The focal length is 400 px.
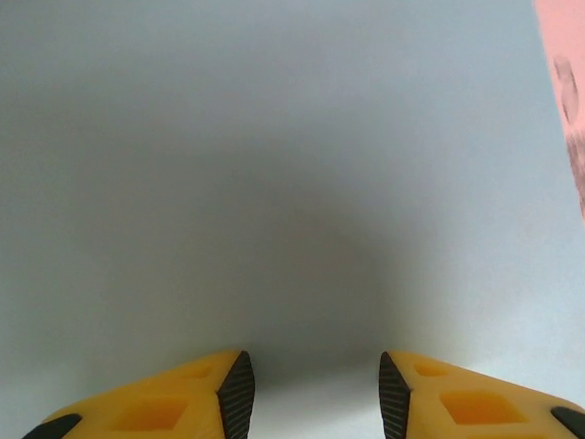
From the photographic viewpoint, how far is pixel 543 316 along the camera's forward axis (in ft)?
0.31

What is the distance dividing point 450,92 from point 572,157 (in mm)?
33

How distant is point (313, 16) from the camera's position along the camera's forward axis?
8.0 centimetres

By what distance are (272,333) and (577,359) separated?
0.08 metres

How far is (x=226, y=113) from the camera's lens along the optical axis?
83 millimetres

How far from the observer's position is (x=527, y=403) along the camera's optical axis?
62 millimetres

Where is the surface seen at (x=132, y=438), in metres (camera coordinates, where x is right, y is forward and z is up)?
(-0.023, 0.058, -0.032)

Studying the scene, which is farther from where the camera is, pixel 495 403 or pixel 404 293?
pixel 404 293

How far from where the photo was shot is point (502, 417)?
0.209 feet

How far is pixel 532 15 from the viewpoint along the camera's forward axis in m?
0.08

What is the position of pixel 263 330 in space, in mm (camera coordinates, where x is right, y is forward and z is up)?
(-7, 92, -26)

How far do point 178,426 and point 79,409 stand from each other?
1.8cm

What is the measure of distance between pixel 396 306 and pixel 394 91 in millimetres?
49

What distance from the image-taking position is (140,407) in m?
0.07

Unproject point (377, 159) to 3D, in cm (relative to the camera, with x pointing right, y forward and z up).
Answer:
(1.8, 8.6, 1.3)

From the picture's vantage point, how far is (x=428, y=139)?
86 millimetres

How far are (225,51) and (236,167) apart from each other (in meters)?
0.02

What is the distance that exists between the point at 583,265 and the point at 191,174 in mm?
95

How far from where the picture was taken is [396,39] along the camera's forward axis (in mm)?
81

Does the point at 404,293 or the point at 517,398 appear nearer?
the point at 517,398
